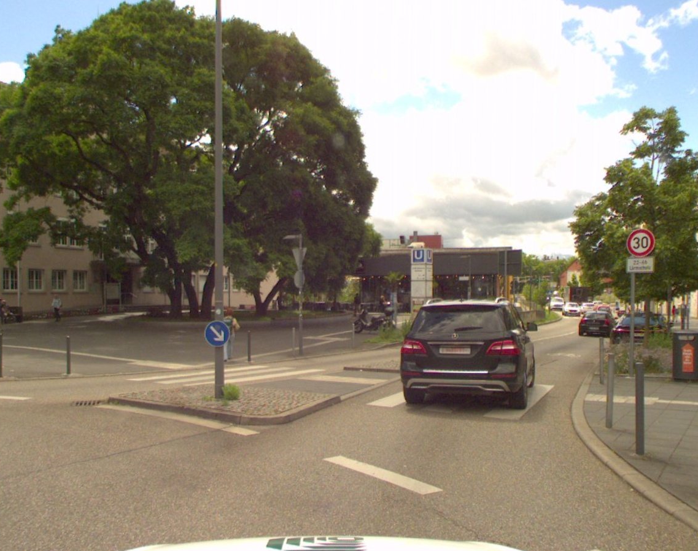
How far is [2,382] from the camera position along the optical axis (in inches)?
505

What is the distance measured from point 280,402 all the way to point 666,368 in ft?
33.1

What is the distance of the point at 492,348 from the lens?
8.73 meters

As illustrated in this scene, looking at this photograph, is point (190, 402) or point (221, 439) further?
point (190, 402)

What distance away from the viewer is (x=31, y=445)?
6.54 m

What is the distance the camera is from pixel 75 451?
6.29 meters

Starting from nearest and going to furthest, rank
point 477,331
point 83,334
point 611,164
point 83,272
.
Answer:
point 477,331, point 611,164, point 83,334, point 83,272

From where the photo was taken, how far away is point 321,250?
1158 inches

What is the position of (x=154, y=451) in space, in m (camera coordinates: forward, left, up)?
(6.37, 2.19, -1.94)

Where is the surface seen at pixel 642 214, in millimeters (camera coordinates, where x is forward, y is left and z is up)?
(14855, -6879, 1398)

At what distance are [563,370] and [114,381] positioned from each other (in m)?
11.1

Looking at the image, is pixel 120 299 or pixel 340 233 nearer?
pixel 340 233

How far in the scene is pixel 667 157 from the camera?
16442 mm

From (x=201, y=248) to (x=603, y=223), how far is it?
15861 mm

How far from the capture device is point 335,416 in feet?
28.3

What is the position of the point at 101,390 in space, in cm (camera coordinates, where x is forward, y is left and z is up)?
(1122, 489, -224)

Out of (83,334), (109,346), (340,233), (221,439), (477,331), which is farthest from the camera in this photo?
(340,233)

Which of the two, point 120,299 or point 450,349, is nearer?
point 450,349

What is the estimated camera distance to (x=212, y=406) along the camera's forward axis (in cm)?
904

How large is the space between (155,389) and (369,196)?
77.4 ft

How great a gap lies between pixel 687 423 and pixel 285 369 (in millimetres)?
10047

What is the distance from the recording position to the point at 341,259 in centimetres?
3126

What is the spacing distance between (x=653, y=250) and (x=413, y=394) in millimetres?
6814
